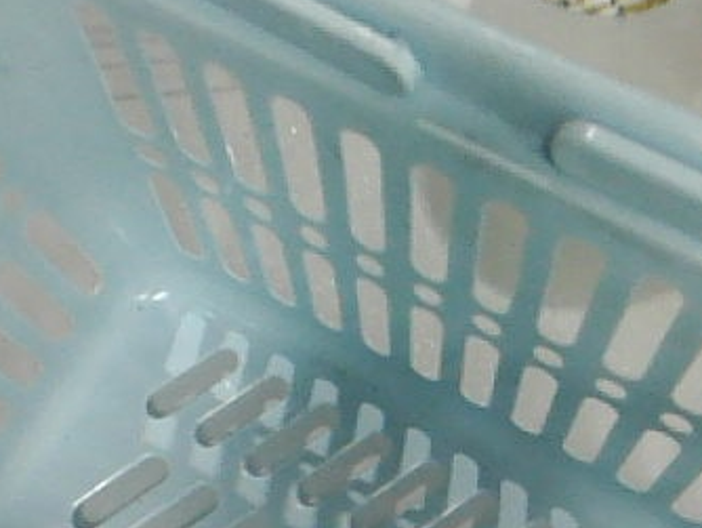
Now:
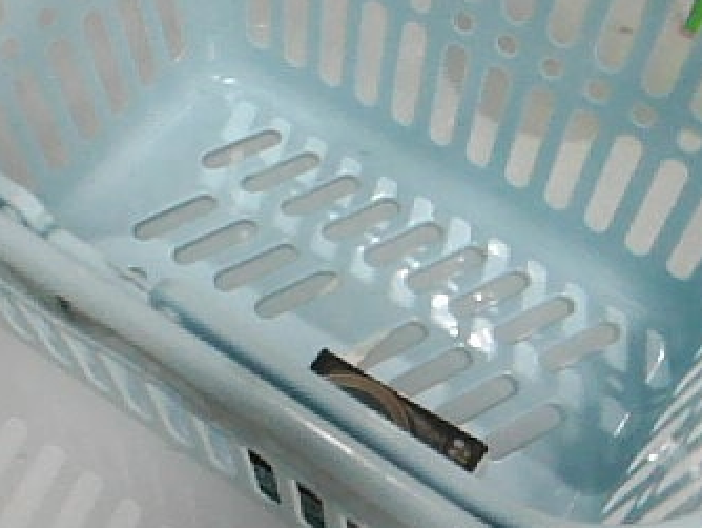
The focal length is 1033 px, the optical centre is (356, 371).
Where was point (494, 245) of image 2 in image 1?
[509, 490]
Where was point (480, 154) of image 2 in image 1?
[477, 395]
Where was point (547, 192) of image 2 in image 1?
[567, 444]
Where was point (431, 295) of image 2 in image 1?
out of view
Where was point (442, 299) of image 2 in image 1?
out of view
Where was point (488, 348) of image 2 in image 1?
out of view
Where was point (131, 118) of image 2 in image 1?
[49, 379]
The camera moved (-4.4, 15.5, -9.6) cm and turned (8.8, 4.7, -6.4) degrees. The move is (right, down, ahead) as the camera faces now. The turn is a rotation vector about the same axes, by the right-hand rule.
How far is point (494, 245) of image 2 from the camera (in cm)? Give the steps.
Same point in image 1: (509, 490)
Lens distortion: small
With the camera's turn undone = (509, 490) rotated by (-8.8, -4.7, 6.4) degrees = (403, 665)
Disparity in y = 665 - 245 = 420 px
Pixels from centre = 665 - 371 = 294 px
Depth = (focal length * move down - pixels from centre * move ahead) / disparity = (1033 * 15.5 - 294 * (-9.6)) / 420 = (16011.5 - (-2822.4)) / 420 = 18833.9 / 420 = 44.8 cm
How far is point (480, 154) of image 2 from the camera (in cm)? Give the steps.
Same point in image 1: (477, 395)
Lens distortion: small
With the camera's turn undone = (477, 395) rotated by (-8.8, -4.7, 6.4) degrees = (381, 564)
Disparity in y = 564 - 154 = 410 px
Pixels from centre = 564 - 371 = 193 px
Depth = (focal length * move down - pixels from centre * move ahead) / disparity = (1033 * 15.5 - 193 * (-9.6)) / 410 = (16011.5 - (-1852.8)) / 410 = 17864.3 / 410 = 43.6 cm
